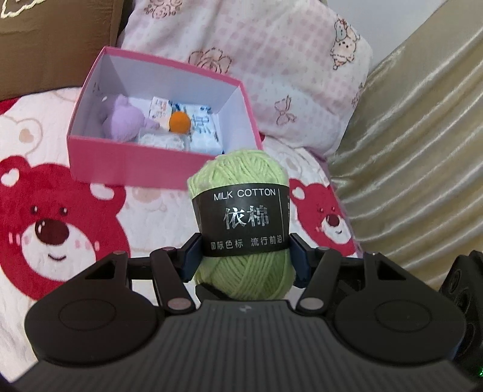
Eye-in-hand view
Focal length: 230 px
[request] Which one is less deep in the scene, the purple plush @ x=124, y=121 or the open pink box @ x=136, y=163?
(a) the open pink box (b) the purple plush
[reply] a
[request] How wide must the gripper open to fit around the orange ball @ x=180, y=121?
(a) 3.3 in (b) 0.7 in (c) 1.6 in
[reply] c
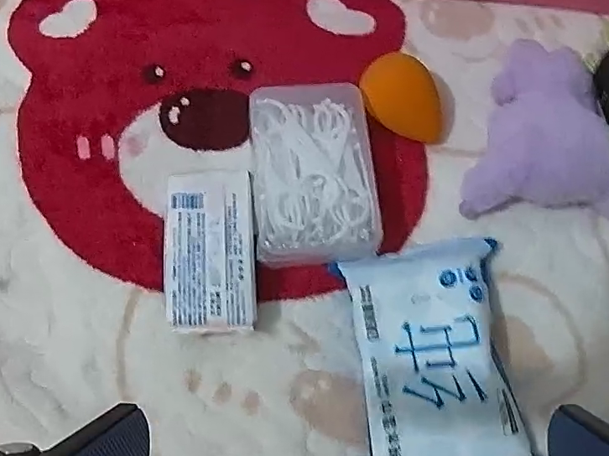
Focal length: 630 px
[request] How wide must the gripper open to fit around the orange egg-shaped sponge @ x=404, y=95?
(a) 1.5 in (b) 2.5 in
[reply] a
